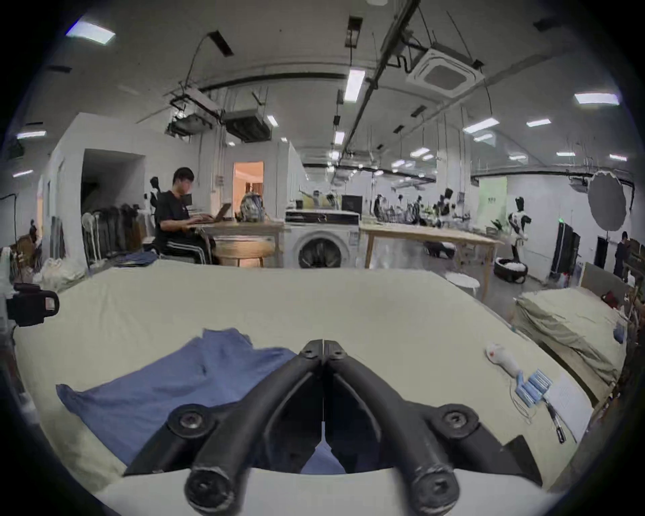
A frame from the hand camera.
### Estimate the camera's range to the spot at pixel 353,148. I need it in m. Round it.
7.6 meters from the camera.

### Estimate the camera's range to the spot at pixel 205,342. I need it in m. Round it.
0.4 meters from the camera.

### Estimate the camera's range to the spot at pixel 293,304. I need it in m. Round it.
0.6 meters from the camera.

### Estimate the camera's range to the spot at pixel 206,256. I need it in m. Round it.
1.6 meters from the camera.

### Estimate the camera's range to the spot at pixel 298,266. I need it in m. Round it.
1.6 meters from the camera.

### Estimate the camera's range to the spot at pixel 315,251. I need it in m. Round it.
1.6 meters from the camera.

